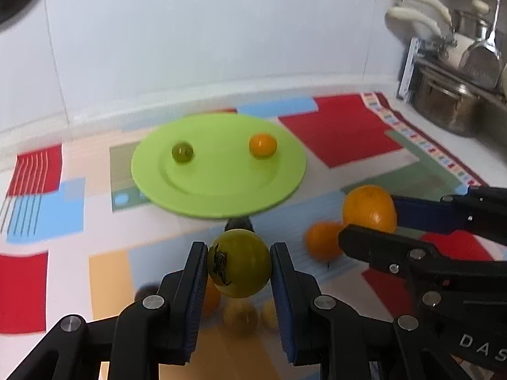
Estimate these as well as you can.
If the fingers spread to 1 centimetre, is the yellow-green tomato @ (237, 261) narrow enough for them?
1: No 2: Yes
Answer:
1: No
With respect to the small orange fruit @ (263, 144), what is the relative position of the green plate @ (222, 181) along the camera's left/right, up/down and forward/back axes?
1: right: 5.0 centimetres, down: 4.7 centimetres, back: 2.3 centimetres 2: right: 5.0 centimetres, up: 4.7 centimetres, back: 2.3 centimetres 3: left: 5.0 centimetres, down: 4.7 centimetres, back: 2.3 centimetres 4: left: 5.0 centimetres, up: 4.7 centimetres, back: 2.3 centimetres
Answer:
3: left: 5.0 centimetres, down: 4.7 centimetres, back: 2.3 centimetres
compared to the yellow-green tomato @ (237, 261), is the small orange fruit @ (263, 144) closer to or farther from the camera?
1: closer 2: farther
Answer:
2: farther
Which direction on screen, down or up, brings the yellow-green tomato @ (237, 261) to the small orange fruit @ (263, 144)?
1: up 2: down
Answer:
1: up
